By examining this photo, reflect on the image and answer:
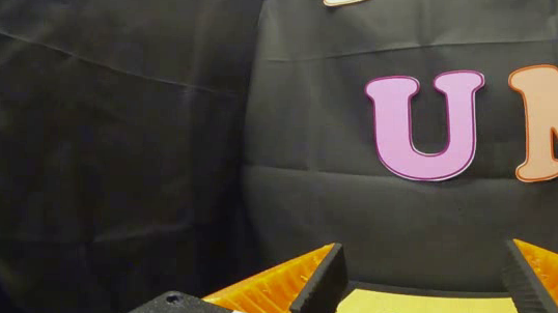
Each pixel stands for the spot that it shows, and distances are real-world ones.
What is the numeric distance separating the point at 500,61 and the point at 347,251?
656 mm

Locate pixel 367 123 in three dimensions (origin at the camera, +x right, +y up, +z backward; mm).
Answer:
(220, 92, -792)

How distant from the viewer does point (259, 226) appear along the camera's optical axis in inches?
40.02

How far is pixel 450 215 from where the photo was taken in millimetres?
656

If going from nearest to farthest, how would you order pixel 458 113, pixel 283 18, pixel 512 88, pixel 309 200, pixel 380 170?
pixel 512 88
pixel 458 113
pixel 380 170
pixel 309 200
pixel 283 18

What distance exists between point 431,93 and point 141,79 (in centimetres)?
68.3

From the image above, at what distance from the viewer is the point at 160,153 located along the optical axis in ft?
2.533

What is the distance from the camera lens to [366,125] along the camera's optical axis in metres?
0.795

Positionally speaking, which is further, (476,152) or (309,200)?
(309,200)

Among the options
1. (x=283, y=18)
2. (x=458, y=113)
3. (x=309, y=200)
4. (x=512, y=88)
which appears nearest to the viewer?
(x=512, y=88)

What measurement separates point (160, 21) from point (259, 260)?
2.652ft

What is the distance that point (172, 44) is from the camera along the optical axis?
776mm

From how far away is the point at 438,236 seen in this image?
678 millimetres

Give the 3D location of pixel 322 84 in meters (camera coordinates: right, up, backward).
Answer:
(0.117, 0.227, -0.895)

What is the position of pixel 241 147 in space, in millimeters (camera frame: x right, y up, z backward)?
(-122, 27, -1059)

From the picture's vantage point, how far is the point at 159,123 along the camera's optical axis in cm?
76.6

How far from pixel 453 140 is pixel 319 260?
2.023ft

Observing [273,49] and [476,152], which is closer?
[476,152]

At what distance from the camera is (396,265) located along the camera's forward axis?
749 mm

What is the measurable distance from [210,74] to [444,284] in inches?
34.15

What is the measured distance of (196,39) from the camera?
33.35 inches

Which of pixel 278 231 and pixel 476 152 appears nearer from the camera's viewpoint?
pixel 476 152

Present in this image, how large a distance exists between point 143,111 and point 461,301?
2.742 feet
